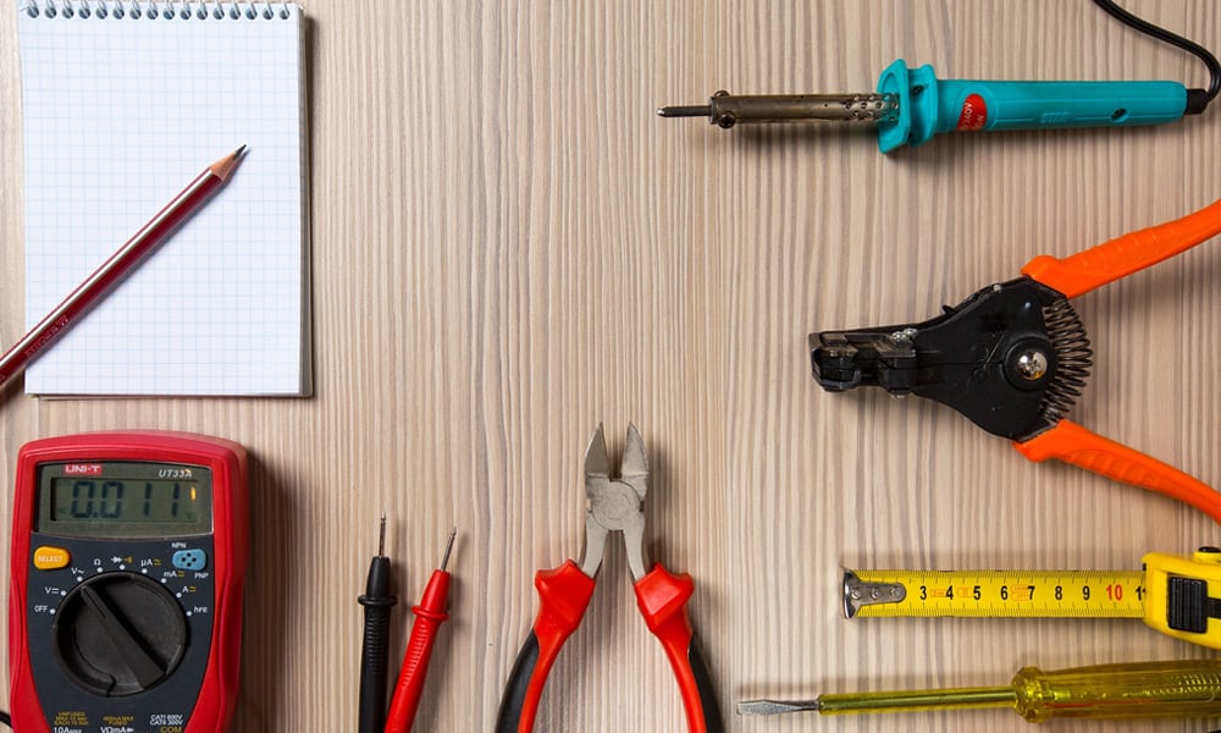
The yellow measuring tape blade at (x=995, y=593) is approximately 17 millimetres in width.
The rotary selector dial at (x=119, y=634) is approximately 42 millimetres in width.
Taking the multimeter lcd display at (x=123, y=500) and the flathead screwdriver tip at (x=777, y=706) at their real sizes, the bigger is the multimeter lcd display.
